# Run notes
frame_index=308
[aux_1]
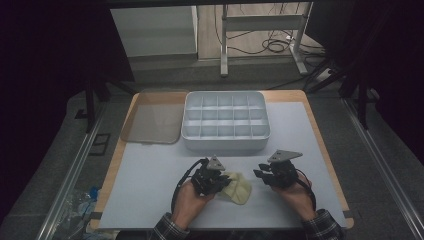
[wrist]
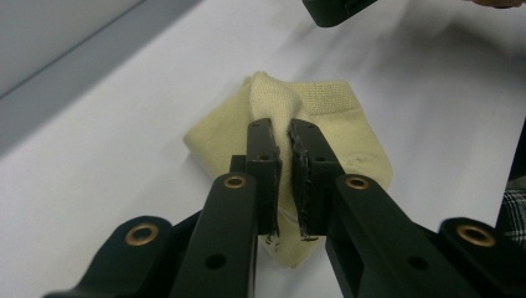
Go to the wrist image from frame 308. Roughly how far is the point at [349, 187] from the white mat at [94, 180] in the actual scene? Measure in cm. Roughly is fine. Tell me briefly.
Approximately 13 cm.

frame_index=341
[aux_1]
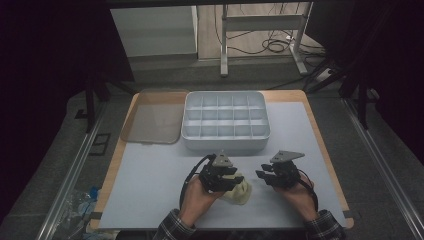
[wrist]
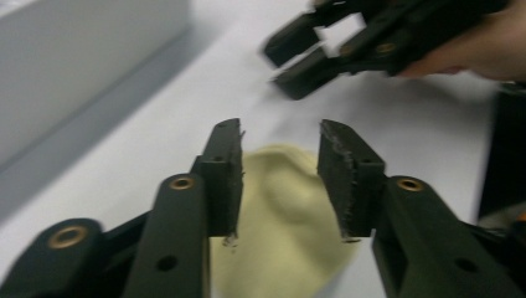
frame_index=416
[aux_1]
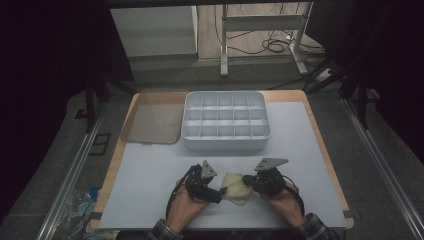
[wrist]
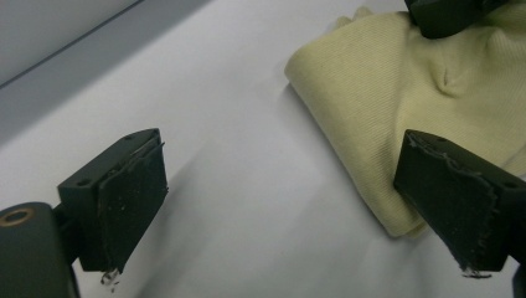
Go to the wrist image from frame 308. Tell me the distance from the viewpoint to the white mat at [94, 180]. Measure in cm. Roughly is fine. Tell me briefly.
I'd estimate 14 cm.

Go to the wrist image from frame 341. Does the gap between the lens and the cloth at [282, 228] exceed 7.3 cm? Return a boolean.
true

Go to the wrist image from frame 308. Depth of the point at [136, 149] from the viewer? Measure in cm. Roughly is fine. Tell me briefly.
Roughly 15 cm from the viewpoint.

